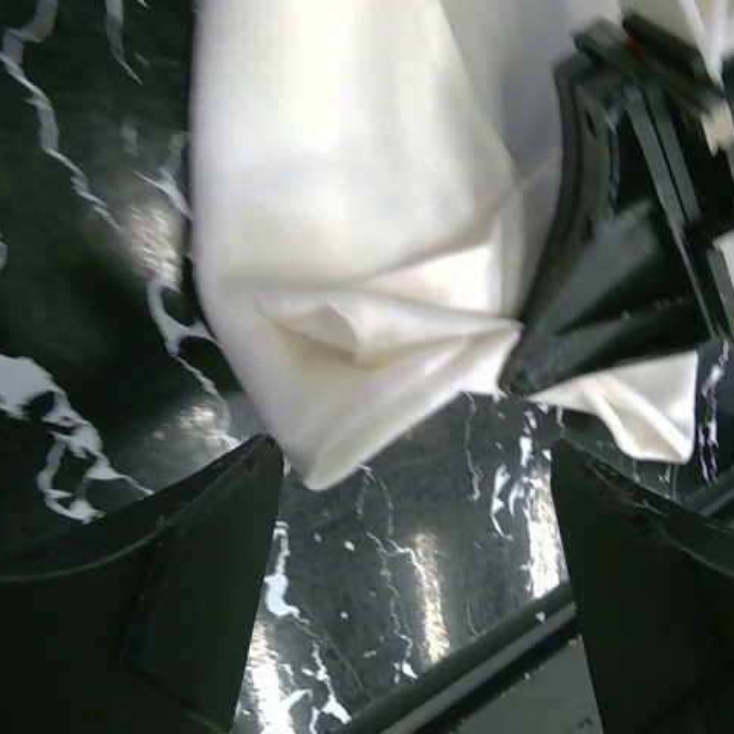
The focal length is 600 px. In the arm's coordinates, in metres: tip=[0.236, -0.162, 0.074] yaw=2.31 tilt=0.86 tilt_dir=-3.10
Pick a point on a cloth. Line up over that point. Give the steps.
Cloth: at (379, 136)
Where the gripper would land: (353, 416)
Gap right in the image: about 0.026 m
Gap up in the image: about 0.082 m
Image right, in the arm's axes = (cos(yaw), sin(yaw)) = (cos(2.31), sin(2.31)) = (-0.674, 0.739)
Image up, in the arm's axes = (-sin(yaw), cos(yaw)) = (-0.739, -0.674)
Move = gap right * image right + gap up * image up = 0.026 * (-0.674, 0.739) + 0.082 * (-0.739, -0.674) = (-0.078, -0.036) m
Goal = tip + move = (0.236, -0.162) + (-0.078, -0.036) = (0.158, -0.198) m
Distance to move = sqrt((-0.078)^2 + (-0.036)^2) = 0.086 m
Lined up before the move (within 0.02 m)? 0.086 >= 0.02, so no
